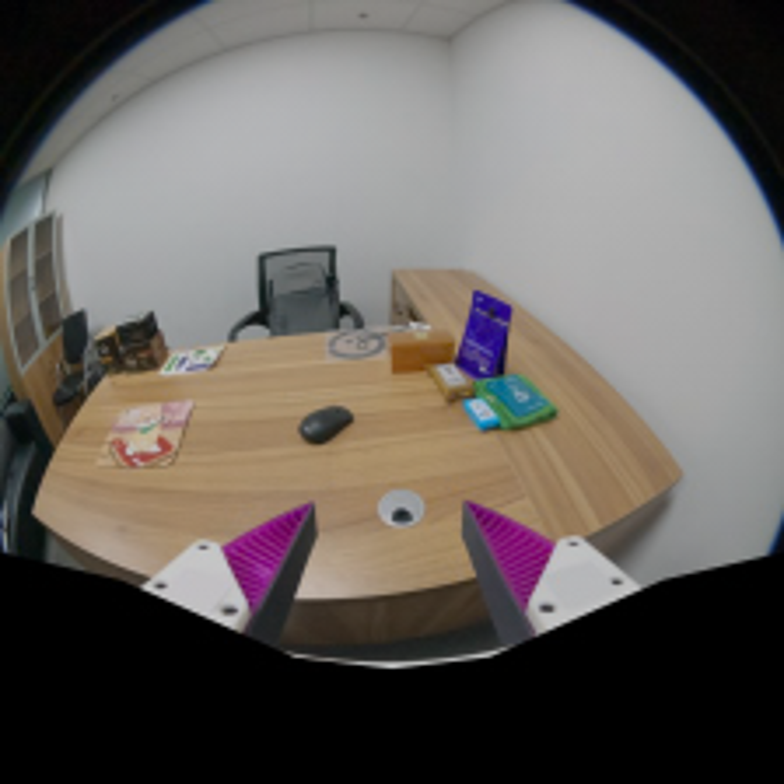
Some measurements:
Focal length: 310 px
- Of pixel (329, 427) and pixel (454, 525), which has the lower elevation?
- It's pixel (454, 525).
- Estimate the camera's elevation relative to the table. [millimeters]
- The camera is at 400 millimetres.
